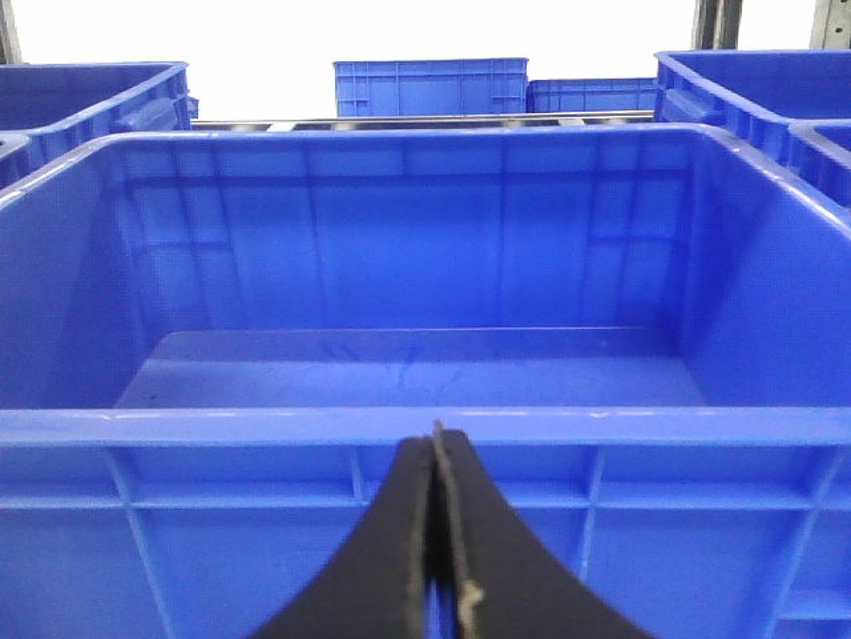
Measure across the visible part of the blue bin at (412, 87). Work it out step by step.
True size ≈ 41.8 cm
Opposite edges: (337, 89), (526, 85)
Size in the image = √((526 − 337)² + (89 − 85)²) = 189 px
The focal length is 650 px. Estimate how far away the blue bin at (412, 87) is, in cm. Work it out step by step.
Distance = focal length × true size / size in the image = 650 × 41.8 / 189 = 143.8 cm
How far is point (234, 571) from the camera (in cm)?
21.9
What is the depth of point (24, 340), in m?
0.36
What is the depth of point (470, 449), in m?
0.10
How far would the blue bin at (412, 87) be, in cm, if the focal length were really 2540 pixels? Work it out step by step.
Distance = focal length × true size / size in the image = 2540 × 41.8 / 189 = 561.8 cm
